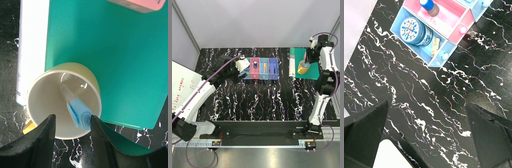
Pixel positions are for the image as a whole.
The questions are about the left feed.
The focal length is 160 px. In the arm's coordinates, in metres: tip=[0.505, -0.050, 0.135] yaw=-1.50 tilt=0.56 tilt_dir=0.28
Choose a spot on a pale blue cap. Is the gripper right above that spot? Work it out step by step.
Pale blue cap: pixel (79, 114)
Spot straight below the gripper: (72, 116)
Offset right in the image ≈ 0.007 m
Offset up in the image ≈ 0.005 m
Image right, in the arm's axes = (cos(yaw), sin(yaw)) = (cos(-1.50), sin(-1.50)) = (0.071, -0.997)
Image up, in the arm's axes = (-sin(yaw), cos(yaw)) = (0.997, 0.071)
Move = offset right × image right + offset up × image up = 0.007 × (0.071, -0.997) + 0.005 × (0.997, 0.071) = (0.005, -0.007) m
New position = tip + move = (0.505, -0.050) + (0.005, -0.007) = (0.510, -0.057) m
Length of the move = √(0.005² + (-0.007)²) = 0.009 m
Lined up (within 0.02 m)? 0.009 < 0.02, so yes
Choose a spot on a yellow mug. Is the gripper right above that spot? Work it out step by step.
Yellow mug: pixel (44, 104)
Spot straight below the gripper: (72, 116)
Offset right in the image ≈ -0.043 m
Offset up in the image ≈ -0.006 m (measured in the arm's xy plane; from this camera angle, the point appears above the landing spot)
Image right, in the arm's axes = (cos(yaw), sin(yaw)) = (cos(-1.50), sin(-1.50)) = (0.071, -0.997)
Image up, in the arm's axes = (-sin(yaw), cos(yaw)) = (0.997, 0.071)
Move = offset right × image right + offset up × image up = -0.043 × (0.071, -0.997) + (-0.006) × (0.997, 0.071) = (-0.009, 0.042) m
New position = tip + move = (0.505, -0.050) + (-0.009, 0.042) = (0.496, -0.008) m
Length of the move = √((-0.009)² + 0.042²) = 0.043 m
Lined up (within 0.02 m)? 0.043 ≥ 0.02, so no
